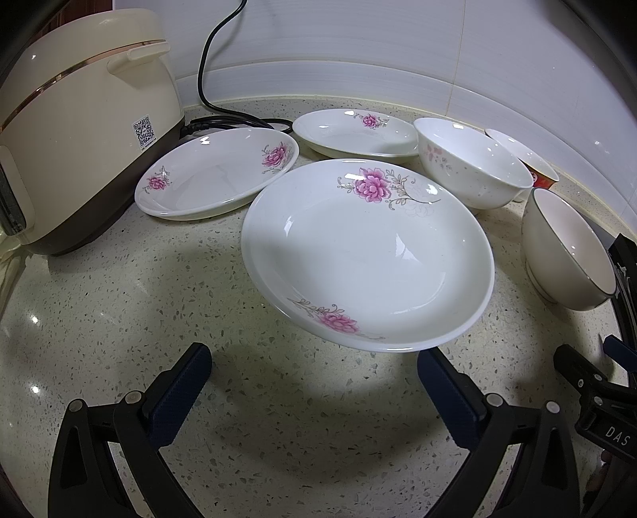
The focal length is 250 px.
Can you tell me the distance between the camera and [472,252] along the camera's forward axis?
0.135m

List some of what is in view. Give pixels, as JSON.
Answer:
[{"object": "cream rice cooker", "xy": [75, 127]}, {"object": "black cord", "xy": [201, 71]}]

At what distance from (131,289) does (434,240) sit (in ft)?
0.717

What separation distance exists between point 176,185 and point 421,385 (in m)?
0.261

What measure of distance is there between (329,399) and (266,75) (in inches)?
15.27

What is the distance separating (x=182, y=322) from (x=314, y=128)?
0.845 feet

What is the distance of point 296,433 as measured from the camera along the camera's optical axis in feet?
0.308

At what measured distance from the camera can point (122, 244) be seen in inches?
6.51

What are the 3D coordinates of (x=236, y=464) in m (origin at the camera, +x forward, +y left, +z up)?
(0.082, 0.036, -0.088)

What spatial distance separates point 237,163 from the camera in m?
0.224

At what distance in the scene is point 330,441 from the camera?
0.092 metres

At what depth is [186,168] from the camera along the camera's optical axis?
0.219m

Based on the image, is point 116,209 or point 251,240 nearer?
point 251,240

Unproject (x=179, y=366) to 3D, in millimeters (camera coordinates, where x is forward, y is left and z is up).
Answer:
(83, 55, -38)

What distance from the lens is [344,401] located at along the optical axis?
0.340ft

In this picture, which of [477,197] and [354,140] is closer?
[477,197]

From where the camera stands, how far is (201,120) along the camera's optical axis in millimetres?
261

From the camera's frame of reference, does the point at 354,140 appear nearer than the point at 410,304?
No
